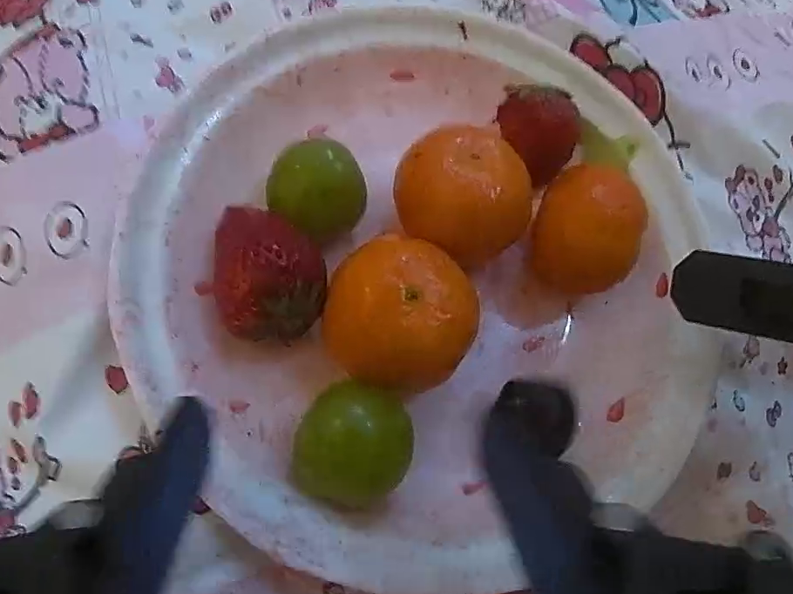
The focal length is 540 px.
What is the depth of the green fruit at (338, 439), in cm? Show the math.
Physical size ~ 3.0 cm
Edge pixels: (297, 427), (410, 462)
Size in pixels = sqrt((410 - 297)**2 + (462 - 427)**2) = 118 px
Depth = focal length * physical size / size in pixels = 540 * 3.0 / 118 = 13.7 cm
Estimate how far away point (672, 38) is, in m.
0.21
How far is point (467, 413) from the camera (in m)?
0.16
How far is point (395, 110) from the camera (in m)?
0.19
